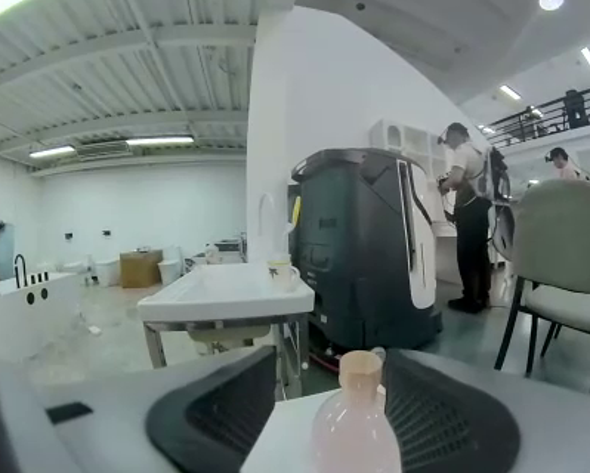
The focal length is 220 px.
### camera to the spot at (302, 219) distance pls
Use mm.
Roughly 1226 mm from the viewpoint.

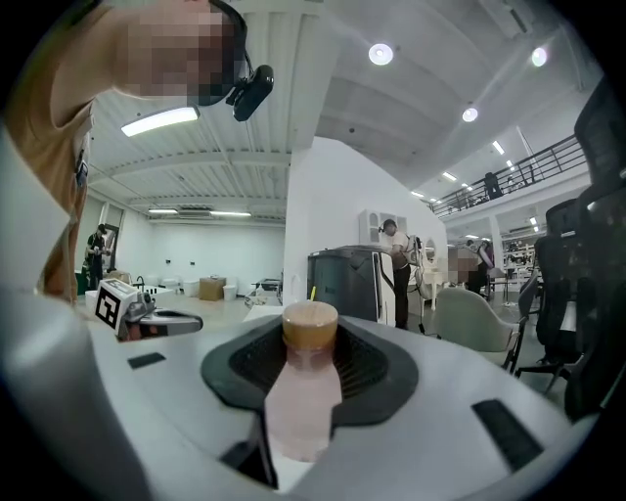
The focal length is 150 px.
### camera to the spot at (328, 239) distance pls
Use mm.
Roughly 2470 mm from the viewpoint.

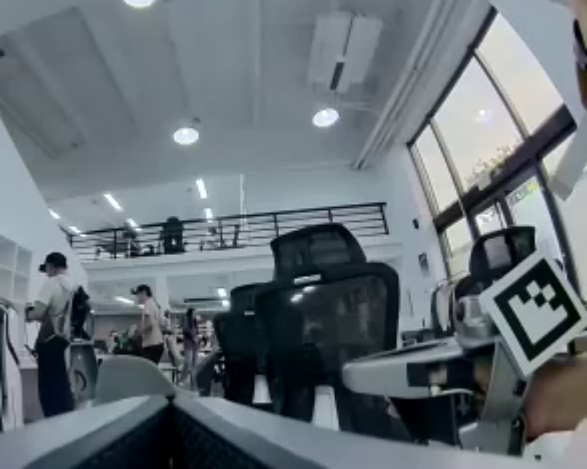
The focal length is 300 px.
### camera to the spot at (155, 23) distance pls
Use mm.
Roughly 3999 mm from the viewpoint.

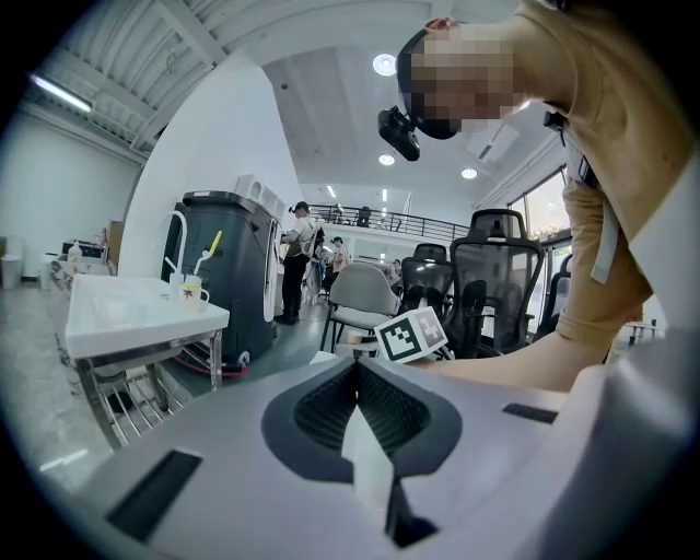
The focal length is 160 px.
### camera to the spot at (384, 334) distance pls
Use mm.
Roughly 237 mm from the viewpoint.

